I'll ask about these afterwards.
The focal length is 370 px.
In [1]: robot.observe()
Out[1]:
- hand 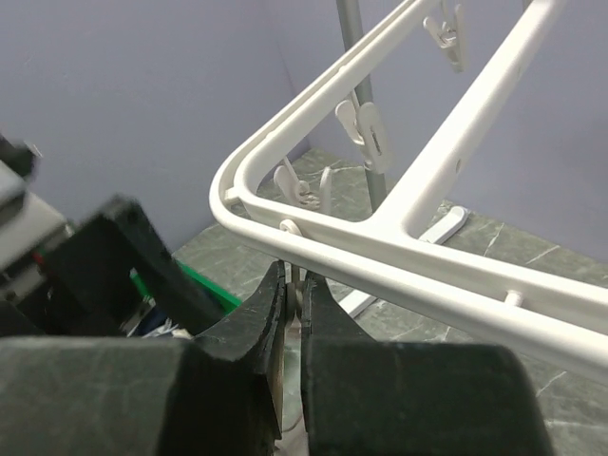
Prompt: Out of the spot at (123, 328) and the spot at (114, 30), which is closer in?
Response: The spot at (123, 328)

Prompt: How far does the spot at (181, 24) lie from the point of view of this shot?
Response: 712 millimetres

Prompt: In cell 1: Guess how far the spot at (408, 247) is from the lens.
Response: 109 millimetres

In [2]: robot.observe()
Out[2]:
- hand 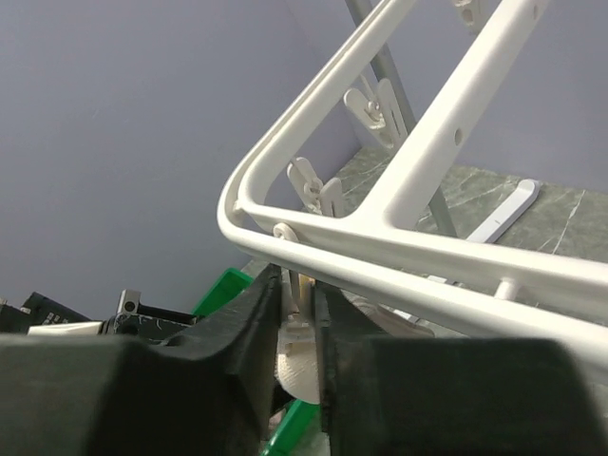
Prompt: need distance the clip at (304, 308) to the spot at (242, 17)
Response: 794 millimetres

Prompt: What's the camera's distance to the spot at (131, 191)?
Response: 741 millimetres

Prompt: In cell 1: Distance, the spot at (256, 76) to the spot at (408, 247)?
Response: 839 millimetres

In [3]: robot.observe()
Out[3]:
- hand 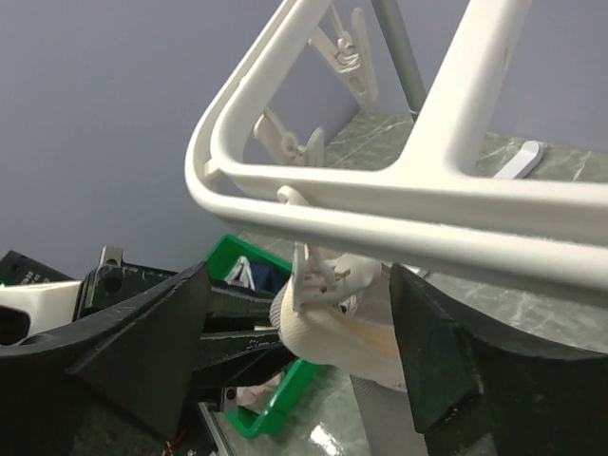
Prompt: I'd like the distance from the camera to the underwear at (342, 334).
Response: 150 millimetres

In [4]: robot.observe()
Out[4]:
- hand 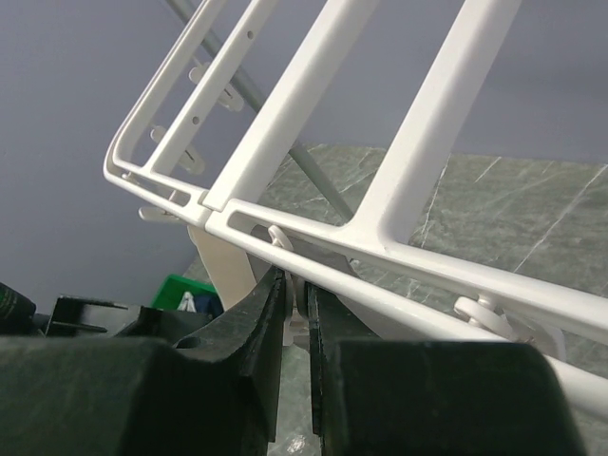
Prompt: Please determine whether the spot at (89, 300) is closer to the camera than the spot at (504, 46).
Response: Yep

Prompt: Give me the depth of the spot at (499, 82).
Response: 527 millimetres

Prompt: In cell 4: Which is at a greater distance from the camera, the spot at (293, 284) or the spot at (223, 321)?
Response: The spot at (293, 284)

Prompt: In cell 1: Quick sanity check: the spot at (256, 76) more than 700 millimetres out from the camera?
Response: Yep

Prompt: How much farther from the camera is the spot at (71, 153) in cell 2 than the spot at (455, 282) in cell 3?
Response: 116 millimetres

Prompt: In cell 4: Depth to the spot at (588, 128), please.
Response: 508 millimetres

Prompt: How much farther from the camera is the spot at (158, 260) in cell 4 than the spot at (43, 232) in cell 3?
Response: 248 millimetres

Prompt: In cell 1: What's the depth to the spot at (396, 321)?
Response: 592 millimetres

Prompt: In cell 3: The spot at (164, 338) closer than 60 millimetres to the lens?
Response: Nope

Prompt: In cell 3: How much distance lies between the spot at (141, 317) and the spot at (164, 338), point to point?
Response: 15 millimetres

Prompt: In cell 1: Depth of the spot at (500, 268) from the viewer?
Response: 96 millimetres

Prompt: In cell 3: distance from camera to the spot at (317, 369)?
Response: 575 millimetres

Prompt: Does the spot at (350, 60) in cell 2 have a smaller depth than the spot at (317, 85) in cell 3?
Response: Yep

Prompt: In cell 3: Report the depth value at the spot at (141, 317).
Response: 92 millimetres

